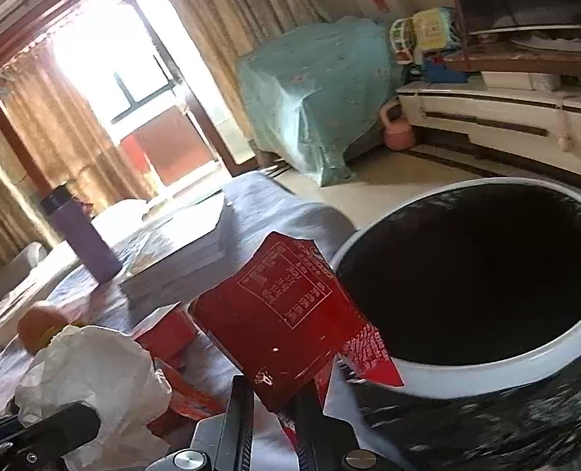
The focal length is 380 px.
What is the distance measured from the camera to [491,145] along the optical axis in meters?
1.149

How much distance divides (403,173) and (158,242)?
1.215 metres

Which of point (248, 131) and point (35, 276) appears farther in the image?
point (248, 131)

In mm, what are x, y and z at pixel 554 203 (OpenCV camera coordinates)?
(167, -27, 198)

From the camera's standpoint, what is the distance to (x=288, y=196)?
0.464m

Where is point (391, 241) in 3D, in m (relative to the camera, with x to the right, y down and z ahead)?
(0.073, 0.004, 0.269)

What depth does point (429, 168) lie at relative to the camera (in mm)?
1410

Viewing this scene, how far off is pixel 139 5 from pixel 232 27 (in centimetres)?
67.4

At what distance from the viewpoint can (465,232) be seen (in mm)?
261

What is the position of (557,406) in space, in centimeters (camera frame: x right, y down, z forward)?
(10.7, 6.1, 11.0)

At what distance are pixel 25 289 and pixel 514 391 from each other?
6.936ft

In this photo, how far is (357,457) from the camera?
74 mm

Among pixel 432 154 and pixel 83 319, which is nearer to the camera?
pixel 83 319

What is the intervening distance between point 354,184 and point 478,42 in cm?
80.4

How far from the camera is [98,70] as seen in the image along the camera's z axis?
2.820 metres

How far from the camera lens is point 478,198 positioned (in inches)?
9.86

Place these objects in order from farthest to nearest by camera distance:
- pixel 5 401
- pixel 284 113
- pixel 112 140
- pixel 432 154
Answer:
1. pixel 112 140
2. pixel 284 113
3. pixel 432 154
4. pixel 5 401

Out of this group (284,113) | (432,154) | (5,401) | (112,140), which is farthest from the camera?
(112,140)

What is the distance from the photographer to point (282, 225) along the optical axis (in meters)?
0.380

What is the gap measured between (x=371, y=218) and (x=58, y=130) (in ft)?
9.293

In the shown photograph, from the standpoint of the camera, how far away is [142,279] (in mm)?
411

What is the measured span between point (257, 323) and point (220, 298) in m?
0.015

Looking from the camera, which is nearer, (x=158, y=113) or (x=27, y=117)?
(x=27, y=117)
